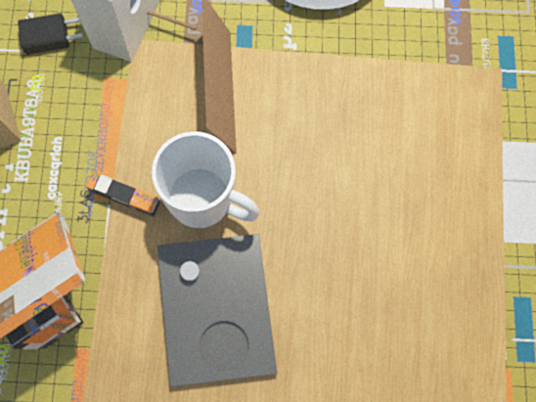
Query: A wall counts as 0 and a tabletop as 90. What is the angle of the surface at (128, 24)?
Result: about 0°
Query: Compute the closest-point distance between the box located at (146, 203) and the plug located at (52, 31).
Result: about 5.8 inches
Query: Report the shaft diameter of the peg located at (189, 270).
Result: about 0.7 inches
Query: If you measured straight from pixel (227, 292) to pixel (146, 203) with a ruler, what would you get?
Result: about 4.6 inches
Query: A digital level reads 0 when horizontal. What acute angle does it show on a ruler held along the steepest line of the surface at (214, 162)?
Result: about 86°
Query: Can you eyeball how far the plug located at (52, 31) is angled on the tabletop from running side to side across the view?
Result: about 12°
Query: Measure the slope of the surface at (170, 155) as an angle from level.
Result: about 89°
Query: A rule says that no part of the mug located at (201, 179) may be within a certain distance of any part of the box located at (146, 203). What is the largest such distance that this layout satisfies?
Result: about 0.3 inches
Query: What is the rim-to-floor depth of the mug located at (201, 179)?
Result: about 3.2 inches
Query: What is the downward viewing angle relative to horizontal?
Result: about 74°
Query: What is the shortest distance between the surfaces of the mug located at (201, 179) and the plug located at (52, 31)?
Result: about 7.2 inches
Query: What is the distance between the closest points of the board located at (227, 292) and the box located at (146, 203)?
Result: about 1.2 inches
